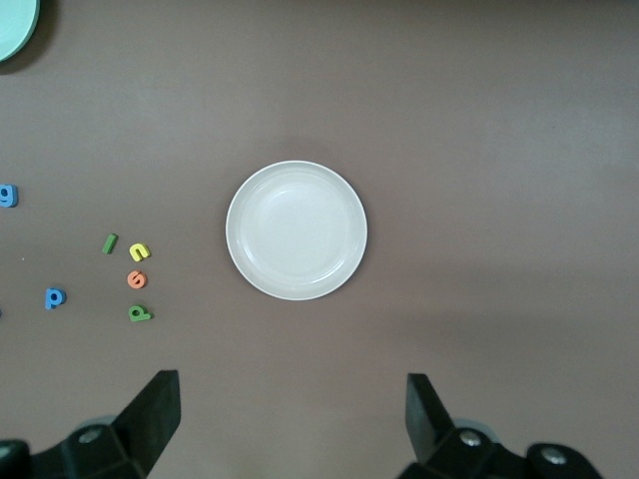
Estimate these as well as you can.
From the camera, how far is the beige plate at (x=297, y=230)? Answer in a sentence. From where the picture was taken, the beige plate at (x=297, y=230) is about 56.1 centimeters away.
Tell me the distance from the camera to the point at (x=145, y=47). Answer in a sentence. Relative to the camera, the point at (x=145, y=47) sits at a depth of 53.0 centimeters.
